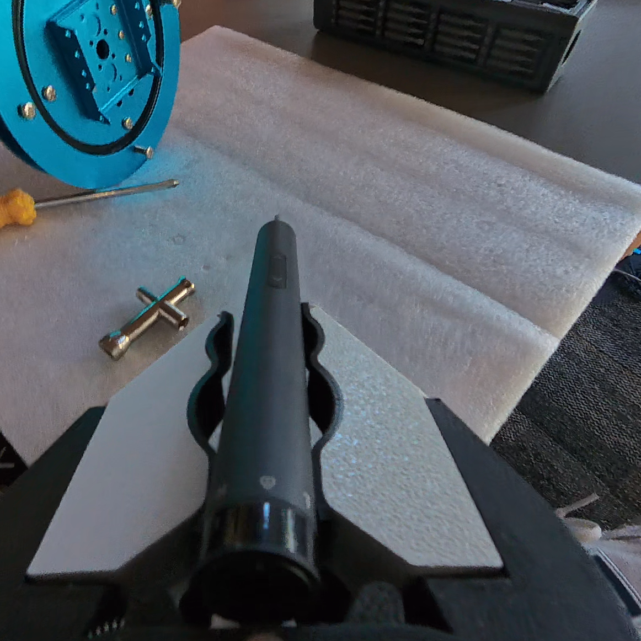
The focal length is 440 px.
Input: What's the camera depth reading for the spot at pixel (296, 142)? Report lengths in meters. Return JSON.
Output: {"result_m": 0.263}
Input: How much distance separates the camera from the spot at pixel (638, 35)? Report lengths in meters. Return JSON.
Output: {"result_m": 0.348}
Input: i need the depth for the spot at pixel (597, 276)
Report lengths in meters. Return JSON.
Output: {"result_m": 0.209}
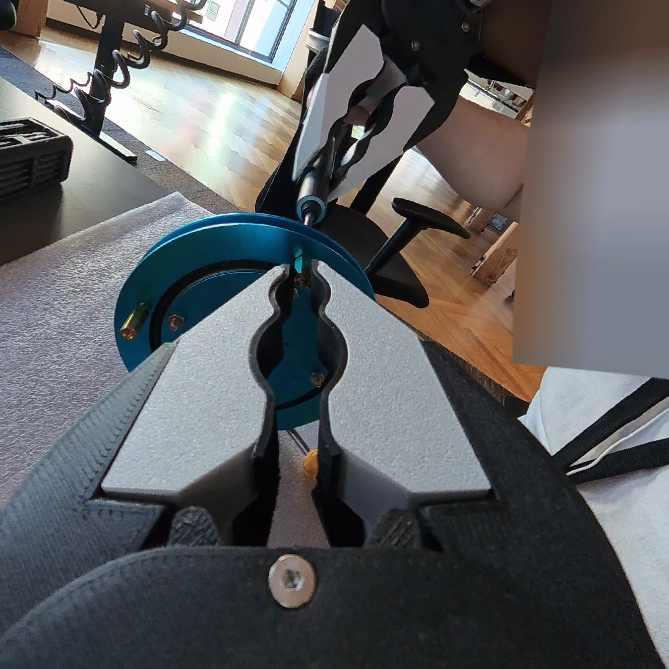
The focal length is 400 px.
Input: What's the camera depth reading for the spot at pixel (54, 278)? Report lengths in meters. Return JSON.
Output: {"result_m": 0.228}
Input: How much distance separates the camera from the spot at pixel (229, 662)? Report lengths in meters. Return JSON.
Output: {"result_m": 0.046}
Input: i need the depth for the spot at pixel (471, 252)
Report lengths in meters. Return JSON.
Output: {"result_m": 4.336}
